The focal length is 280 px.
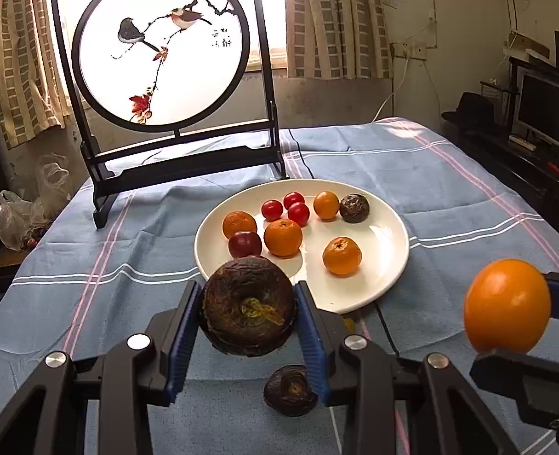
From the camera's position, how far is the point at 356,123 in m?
1.201

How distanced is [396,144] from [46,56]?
1.370 m

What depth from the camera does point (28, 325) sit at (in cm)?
24.0

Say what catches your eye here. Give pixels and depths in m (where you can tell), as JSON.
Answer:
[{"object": "small brown fruit", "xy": [290, 391], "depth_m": 0.194}, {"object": "monitor", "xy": [549, 110]}, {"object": "dark brown wrinkled fruit", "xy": [249, 306], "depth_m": 0.105}, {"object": "black-framed round bird screen", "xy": [163, 55], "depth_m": 0.368}, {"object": "white plate", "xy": [384, 239], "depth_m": 0.341}]

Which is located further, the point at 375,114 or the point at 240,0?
the point at 375,114

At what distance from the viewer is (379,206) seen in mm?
374

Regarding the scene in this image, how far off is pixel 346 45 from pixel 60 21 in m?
0.911

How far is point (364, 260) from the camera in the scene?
12.77 inches

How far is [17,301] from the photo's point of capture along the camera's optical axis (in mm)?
266

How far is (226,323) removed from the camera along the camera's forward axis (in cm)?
10.1

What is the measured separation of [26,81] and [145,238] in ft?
3.387

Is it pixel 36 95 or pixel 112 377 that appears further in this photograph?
pixel 36 95

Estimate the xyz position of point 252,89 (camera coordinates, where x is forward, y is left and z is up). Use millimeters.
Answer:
(1066, 102, 567)

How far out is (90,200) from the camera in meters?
0.495

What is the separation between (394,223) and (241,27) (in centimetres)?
38.5

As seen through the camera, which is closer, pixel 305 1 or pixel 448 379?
pixel 448 379

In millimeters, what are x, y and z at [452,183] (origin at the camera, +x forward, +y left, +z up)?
(460, -331, 78)

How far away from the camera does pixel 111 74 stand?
1.156 feet
